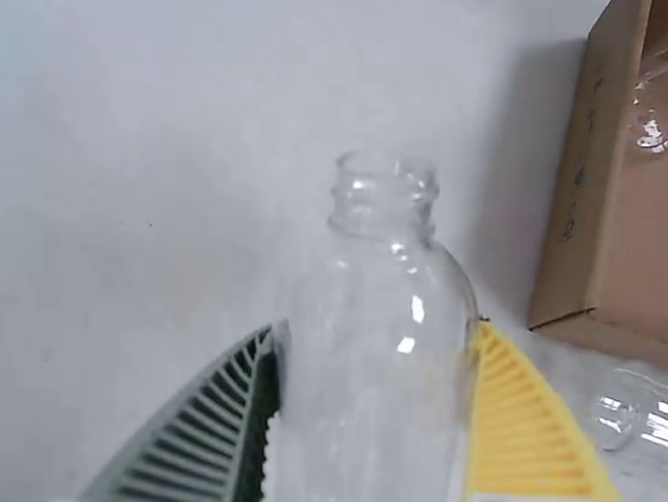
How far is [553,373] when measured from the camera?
0.21 m

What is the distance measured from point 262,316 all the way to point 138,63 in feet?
0.42

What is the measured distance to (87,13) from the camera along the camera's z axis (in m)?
0.25

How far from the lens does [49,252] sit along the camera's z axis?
0.22 m

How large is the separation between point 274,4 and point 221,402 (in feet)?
0.68

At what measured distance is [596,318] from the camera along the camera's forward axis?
0.17 meters

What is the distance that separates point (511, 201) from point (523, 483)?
158mm

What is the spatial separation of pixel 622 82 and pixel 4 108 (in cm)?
25.2

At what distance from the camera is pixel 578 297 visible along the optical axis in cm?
17.1

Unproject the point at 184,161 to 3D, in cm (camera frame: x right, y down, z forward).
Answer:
(-6.3, -3.8, 23.0)

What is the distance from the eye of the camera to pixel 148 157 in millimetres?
230

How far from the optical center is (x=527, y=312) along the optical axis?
8.39 inches

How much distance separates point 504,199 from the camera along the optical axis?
8.89 inches

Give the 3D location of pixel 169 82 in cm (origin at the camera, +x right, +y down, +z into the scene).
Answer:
(-7.3, -7.5, 24.0)

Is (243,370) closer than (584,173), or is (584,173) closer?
(243,370)

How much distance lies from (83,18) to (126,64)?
0.110ft

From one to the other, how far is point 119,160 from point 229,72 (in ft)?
0.20

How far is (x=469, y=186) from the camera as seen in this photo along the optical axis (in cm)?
22.7

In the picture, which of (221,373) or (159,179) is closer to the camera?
(221,373)

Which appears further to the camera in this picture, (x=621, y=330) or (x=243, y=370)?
(x=621, y=330)

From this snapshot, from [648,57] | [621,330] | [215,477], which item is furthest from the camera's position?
[648,57]

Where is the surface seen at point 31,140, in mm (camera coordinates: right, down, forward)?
(-130, -47, 234)

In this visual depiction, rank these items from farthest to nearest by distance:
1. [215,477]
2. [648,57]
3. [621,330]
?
1. [648,57]
2. [621,330]
3. [215,477]
